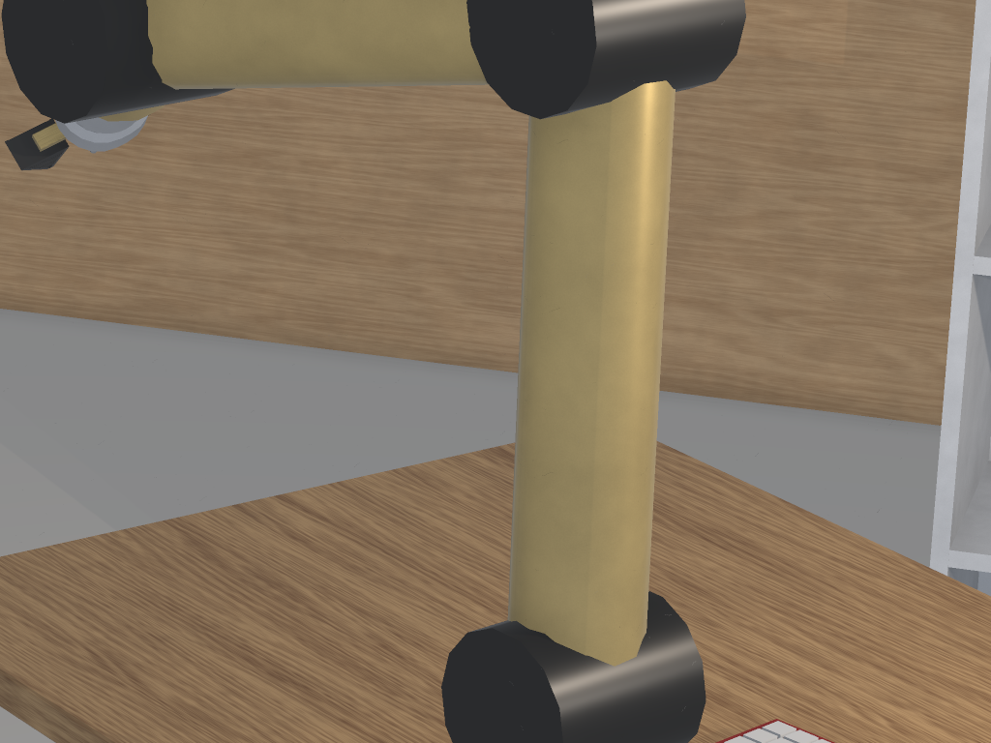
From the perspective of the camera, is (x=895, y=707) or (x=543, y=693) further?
(x=895, y=707)

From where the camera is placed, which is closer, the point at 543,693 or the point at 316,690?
the point at 543,693

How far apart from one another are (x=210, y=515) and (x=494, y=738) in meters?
0.664

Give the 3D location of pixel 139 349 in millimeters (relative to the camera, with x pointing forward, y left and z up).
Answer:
(5701, 475, 29)

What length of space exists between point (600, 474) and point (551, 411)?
0.156ft

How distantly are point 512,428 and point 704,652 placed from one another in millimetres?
2490

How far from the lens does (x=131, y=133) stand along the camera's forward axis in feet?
9.163

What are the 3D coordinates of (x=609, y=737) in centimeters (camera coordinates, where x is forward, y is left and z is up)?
(255.9, -6.8, -21.9)

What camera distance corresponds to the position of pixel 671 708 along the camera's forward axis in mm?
2590

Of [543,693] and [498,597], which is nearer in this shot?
[543,693]

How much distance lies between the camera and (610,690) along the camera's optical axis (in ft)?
8.384

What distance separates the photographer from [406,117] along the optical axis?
5.605 m

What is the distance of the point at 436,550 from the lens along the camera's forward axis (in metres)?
3.150

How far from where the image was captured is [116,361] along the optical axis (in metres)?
5.652

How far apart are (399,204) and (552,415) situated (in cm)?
314.6

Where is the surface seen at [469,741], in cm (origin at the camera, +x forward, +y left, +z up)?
(259.8, 1.6, -22.5)

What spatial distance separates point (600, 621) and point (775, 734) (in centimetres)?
30.4

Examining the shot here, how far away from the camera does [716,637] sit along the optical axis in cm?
301.6

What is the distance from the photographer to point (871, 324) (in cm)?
553.3

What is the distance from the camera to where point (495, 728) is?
8.456 feet

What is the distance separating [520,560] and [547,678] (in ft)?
0.249
